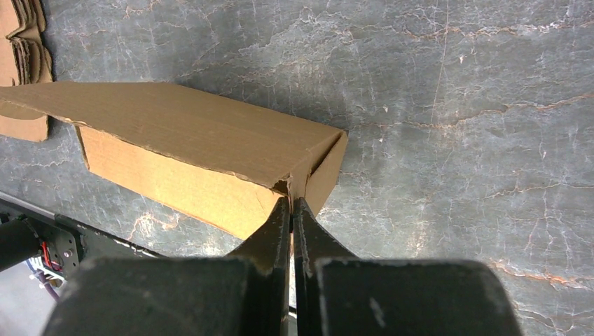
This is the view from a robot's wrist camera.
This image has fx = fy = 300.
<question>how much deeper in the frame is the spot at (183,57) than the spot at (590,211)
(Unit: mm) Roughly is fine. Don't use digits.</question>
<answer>eighty-two millimetres</answer>
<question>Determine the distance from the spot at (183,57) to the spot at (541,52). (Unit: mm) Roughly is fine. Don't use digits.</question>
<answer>two hundred seventy-three millimetres</answer>
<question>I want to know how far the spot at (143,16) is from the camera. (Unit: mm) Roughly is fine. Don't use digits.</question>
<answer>two hundred eighty-three millimetres</answer>
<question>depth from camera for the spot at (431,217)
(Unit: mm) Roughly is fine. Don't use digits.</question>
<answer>two hundred thirty-seven millimetres</answer>
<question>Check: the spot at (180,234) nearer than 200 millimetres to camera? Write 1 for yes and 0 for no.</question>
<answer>0</answer>
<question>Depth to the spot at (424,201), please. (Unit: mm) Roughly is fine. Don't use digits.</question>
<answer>two hundred thirty-five millimetres</answer>
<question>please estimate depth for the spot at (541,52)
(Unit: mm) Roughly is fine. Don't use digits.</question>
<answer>one hundred eighty-three millimetres</answer>
